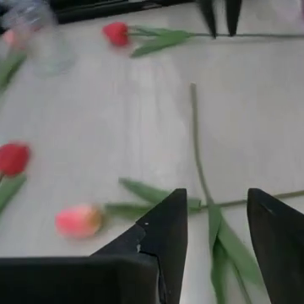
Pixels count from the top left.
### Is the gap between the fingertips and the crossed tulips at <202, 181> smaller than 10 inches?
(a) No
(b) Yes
(b) Yes

